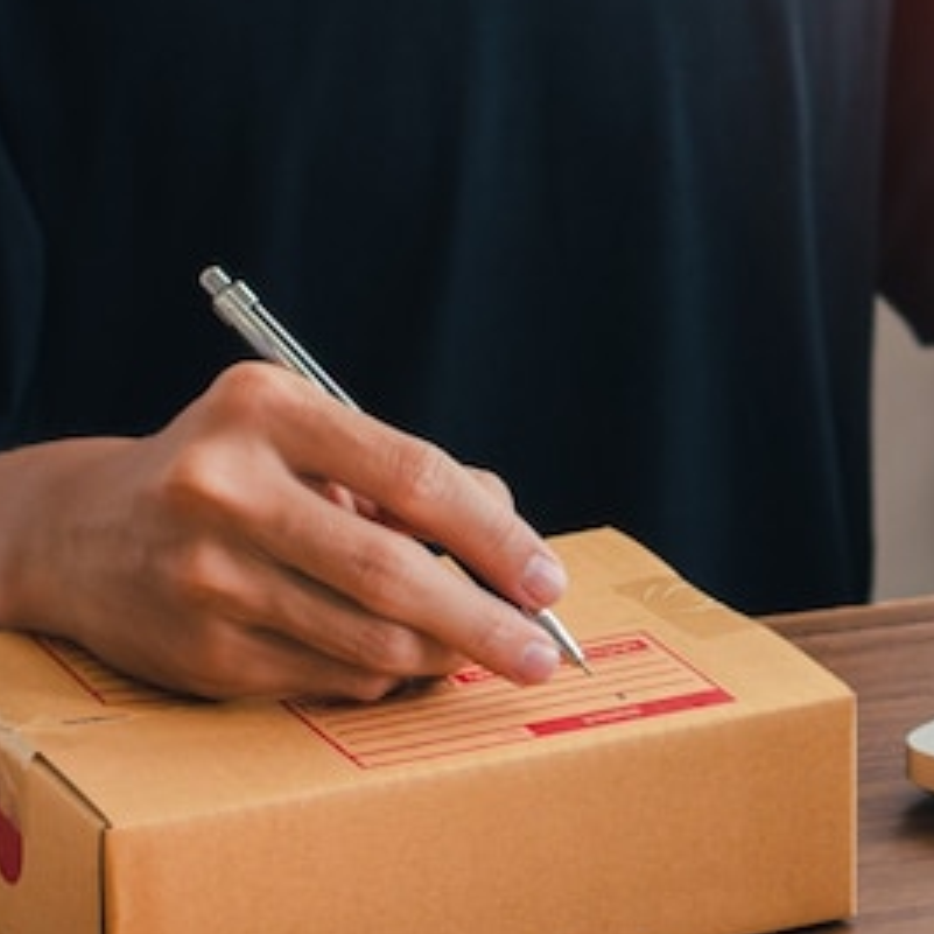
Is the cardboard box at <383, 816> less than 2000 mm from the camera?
yes
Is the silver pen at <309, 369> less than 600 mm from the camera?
no
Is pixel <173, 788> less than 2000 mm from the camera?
yes
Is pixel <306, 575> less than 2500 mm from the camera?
yes
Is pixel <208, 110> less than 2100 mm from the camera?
yes
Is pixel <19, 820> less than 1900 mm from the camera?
yes
